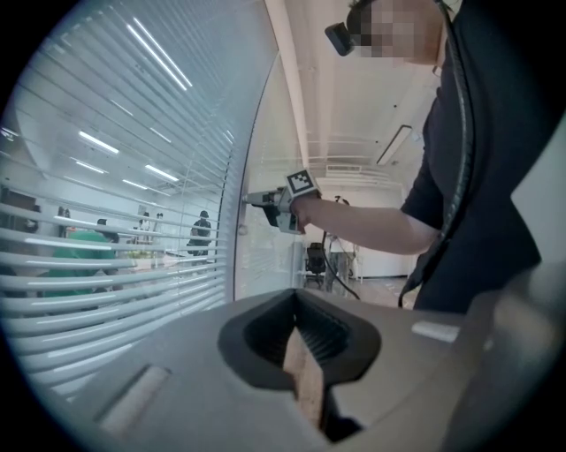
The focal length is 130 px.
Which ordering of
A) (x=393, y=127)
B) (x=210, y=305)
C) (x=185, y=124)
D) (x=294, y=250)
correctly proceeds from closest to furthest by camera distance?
1. (x=185, y=124)
2. (x=210, y=305)
3. (x=294, y=250)
4. (x=393, y=127)

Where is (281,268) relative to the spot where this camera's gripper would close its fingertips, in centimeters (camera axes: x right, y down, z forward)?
(-3.8, 26.0, 80.1)

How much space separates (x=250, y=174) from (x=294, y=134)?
3.900 ft

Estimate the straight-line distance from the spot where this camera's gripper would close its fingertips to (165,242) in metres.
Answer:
0.221

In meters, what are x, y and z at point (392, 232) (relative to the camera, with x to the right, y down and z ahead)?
(0.230, 0.018, 0.246)

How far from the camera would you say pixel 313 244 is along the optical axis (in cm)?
313.1

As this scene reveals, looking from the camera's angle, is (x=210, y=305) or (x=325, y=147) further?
(x=325, y=147)

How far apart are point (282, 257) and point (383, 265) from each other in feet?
11.093

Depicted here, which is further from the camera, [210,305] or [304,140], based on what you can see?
[304,140]

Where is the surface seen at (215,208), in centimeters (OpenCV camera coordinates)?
(-16.3, -3.6, 28.8)

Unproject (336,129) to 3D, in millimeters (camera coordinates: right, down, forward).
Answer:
(1001, -1891, 2236)

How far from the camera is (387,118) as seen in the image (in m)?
1.663

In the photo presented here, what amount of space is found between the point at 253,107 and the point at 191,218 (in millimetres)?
448

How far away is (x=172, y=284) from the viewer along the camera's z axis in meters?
0.184

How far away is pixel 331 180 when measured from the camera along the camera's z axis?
3.137m

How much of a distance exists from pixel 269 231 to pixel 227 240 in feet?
1.006

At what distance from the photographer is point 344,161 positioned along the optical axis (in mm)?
3126

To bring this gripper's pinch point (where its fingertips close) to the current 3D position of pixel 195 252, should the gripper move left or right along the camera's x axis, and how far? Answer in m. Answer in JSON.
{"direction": "left", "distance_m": 0.191}

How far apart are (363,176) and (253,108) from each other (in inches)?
129.95

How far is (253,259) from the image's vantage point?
45.4cm

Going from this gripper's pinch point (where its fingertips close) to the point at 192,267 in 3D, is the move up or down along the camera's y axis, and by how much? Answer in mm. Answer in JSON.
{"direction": "down", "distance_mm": 34}

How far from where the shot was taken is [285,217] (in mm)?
338

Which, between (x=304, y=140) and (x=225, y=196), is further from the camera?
(x=304, y=140)

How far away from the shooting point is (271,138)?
0.591 metres

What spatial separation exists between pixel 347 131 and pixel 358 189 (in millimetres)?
1651

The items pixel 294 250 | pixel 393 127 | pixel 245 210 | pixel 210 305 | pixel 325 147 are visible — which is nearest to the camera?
pixel 210 305

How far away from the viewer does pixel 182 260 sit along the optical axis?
0.685ft
